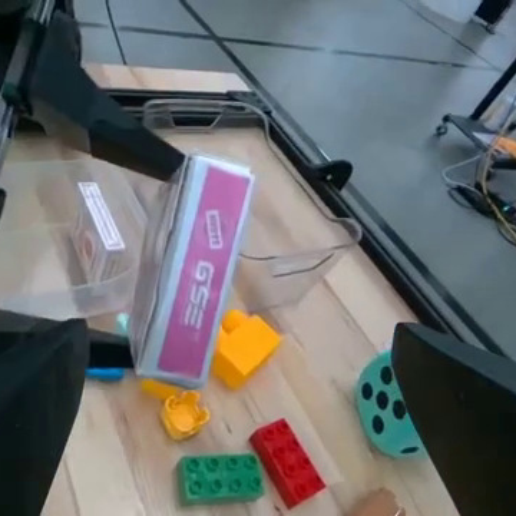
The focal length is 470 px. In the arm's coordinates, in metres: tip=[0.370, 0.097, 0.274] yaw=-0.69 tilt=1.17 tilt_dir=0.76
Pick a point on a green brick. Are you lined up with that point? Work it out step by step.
Green brick: pixel (220, 478)
Going straight down, the gripper lands: below the image
Error right in the image ≈ 0.080 m
Error up in the image ≈ 0.073 m
Image right, in the arm's axes = (cos(yaw), sin(yaw)) = (cos(-0.69), sin(-0.69)) = (0.771, -0.637)
Image up, in the arm's axes = (-sin(yaw), cos(yaw)) = (0.637, 0.771)
Move = error right · image right + error up · image up = 0.080 · (0.771, -0.637) + 0.073 · (0.637, 0.771) = (0.108, 0.005) m
Target = tip + move = (0.370, 0.097) + (0.108, 0.005) = (0.478, 0.102) m
Length of the move = √(0.108² + 0.005²) = 0.108 m
Lined up (within 0.02 m)? 0.108 ≥ 0.02, so no
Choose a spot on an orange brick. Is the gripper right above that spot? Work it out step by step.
Orange brick: pixel (248, 338)
Going straight down, the gripper lands: below the image
Error right in the image ≈ 0.108 m
Error up in the image ≈ 0.199 m
Image right, in the arm's axes = (cos(yaw), sin(yaw)) = (cos(-0.69), sin(-0.69)) = (0.771, -0.637)
Image up, in the arm's axes = (-sin(yaw), cos(yaw)) = (0.637, 0.771)
Move = error right · image right + error up · image up = 0.108 · (0.771, -0.637) + 0.199 · (0.637, 0.771) = (0.210, 0.085) m
Target = tip + move = (0.370, 0.097) + (0.210, 0.085) = (0.580, 0.182) m
Length of the move = √(0.210² + 0.085²) = 0.227 m
Lined up (within 0.02 m)? 0.227 ≥ 0.02, so no
